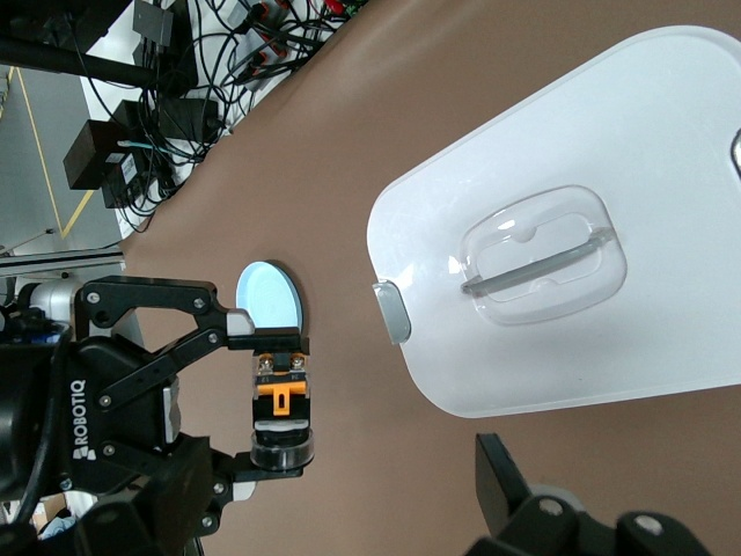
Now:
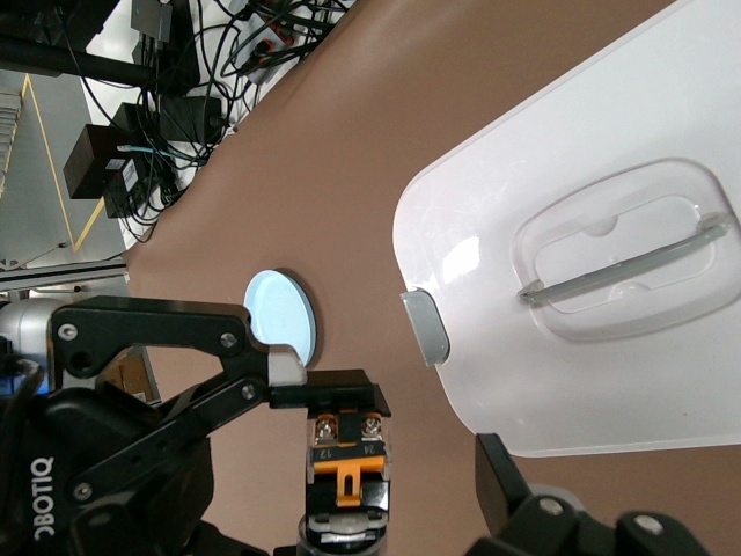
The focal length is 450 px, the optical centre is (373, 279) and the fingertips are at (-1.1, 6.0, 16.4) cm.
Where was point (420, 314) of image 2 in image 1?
[388, 301]
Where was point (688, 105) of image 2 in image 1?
[585, 146]
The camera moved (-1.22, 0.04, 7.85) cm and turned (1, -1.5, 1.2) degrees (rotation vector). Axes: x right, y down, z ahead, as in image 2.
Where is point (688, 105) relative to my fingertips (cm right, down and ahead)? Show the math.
Match in image 1: (585, 146)
Lens distortion: small
With the camera's turn undone = (585, 146) rotated by (-1, 1.5, -1.2) degrees = (596, 148)
Shift in x = 596 - 688 = -92 px
Pixels from centre = 596 - 373 = 223 px
Depth = (focal length * move right - pixels from centre * move ahead) / shift = (450 * (-1.22) - 223 * 7.85) / (-92) = (-549 - 1750.55) / (-92) = -2299.55 / (-92) = 25.0 cm
Right of the camera: about 17.7 cm
Down from the camera: about -9.8 cm
From the fingertips = (right, down, depth) - fingertips = (17.7, -9.8, 25.0) - (-1.1, 6.0, 16.4) = (18.8, -15.8, 8.6) cm
Between the fingers? no
